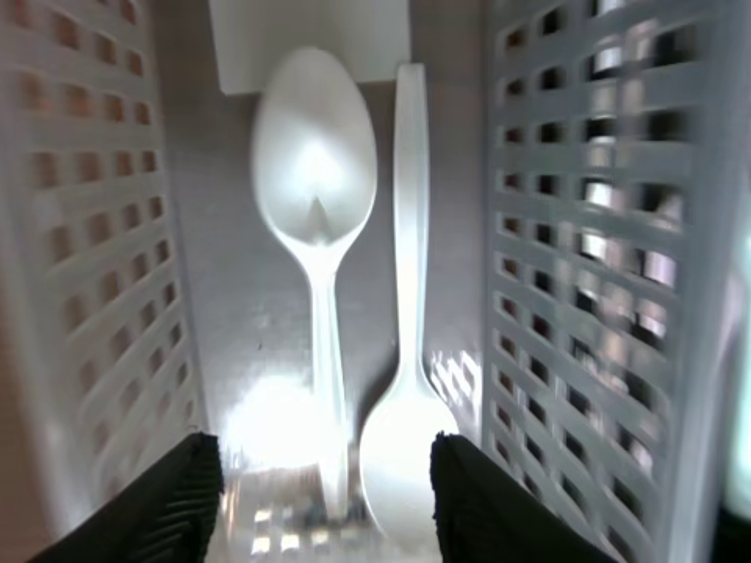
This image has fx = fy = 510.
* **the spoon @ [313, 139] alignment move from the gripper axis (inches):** left by 0.1, up by 1.7
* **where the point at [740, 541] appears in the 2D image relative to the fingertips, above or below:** below
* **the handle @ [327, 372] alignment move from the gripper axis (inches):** right by 0.1, down by 1.5
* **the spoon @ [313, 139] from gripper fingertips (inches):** 3.9
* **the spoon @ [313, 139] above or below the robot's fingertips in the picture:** above
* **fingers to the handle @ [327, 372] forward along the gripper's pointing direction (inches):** 3.2
